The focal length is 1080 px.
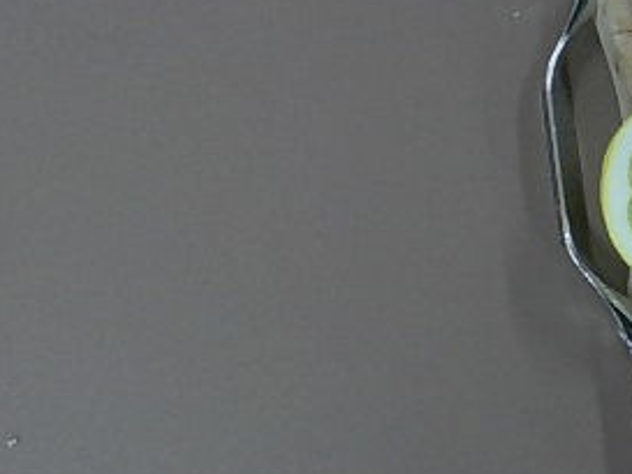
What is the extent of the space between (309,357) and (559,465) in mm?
79

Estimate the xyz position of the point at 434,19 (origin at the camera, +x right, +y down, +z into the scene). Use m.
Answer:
(0.035, -0.064, 0.312)

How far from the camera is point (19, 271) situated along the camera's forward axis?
1.062 feet

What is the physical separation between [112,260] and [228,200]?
3.9cm

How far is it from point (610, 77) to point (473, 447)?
0.12m

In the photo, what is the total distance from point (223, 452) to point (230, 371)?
0.02 m

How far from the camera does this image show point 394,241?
0.32 metres

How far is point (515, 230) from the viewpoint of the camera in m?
0.32

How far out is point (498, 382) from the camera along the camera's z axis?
0.32 m

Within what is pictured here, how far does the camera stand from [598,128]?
311 mm

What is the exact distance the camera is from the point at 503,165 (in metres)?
0.31

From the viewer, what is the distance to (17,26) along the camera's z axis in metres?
0.32

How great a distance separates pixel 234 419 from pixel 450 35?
0.13 meters

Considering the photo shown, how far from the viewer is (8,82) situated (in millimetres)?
320

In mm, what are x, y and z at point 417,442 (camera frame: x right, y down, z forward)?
(30, 60, 321)

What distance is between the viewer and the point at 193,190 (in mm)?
320

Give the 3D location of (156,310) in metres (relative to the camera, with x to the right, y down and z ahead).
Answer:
(-0.047, 0.022, 0.322)

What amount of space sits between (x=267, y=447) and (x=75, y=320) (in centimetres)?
6.8
